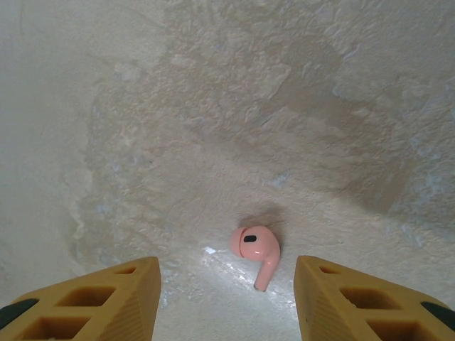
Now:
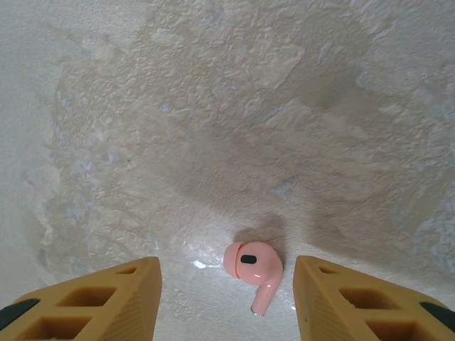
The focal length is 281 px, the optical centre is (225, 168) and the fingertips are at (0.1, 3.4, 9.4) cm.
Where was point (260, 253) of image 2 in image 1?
[259, 233]
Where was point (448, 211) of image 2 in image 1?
[412, 194]
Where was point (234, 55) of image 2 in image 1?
[236, 73]
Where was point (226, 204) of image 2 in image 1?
[231, 195]
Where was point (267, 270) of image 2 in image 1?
[266, 247]
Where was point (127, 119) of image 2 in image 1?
[150, 127]
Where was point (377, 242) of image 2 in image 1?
[357, 223]
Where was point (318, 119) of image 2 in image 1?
[304, 122]
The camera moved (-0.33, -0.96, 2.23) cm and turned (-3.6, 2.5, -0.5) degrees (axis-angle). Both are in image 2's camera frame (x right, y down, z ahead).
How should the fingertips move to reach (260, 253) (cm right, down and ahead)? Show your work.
Same point in image 1: (259, 233)
Lens distortion: small
With the camera's turn undone = (259, 233) rotated by (3.6, -2.5, 0.5) degrees = (246, 215)
Shift in y = 215 − 253 = -38 px
Pixels from centre = 215 − 168 = 47 px
Depth = (focal length × move down − pixels from centre × move ahead) / shift = (281 × (-0.96) − 47 × 2.23) / (-38) = (-269.76 − 104.81) / (-38) = -374.57 / (-38) = 9.9 cm
Right of the camera = (x − centre x) × depth / focal length = (260 − 225) × 9.9 / 281 = 1.2 cm
Down from the camera = (y − centre y) × depth / focal length = (253 − 168) × 9.9 / 281 = 3.0 cm
From the fingertips = (right, down, depth) − fingertips = (1.2, 3.0, 9.9) − (0.1, 3.4, 9.4) = (1.1, -0.4, 0.5) cm
Would closing now pinch that exact spot? maybe
